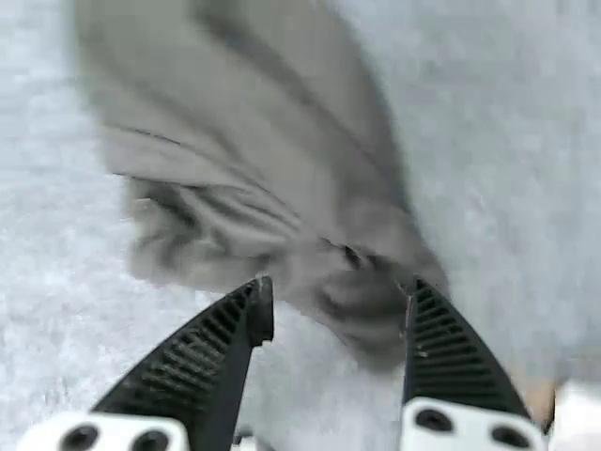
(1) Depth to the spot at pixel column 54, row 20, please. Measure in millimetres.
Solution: about 246 mm
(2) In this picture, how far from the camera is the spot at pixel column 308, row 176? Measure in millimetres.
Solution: about 240 mm
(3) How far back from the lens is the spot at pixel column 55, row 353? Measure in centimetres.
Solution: about 27.1 cm
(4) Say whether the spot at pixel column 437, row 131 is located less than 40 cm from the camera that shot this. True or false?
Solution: true
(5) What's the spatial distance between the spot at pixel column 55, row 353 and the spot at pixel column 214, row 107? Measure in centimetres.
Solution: about 18.4 cm
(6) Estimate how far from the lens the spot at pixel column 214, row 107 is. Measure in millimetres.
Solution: about 239 mm
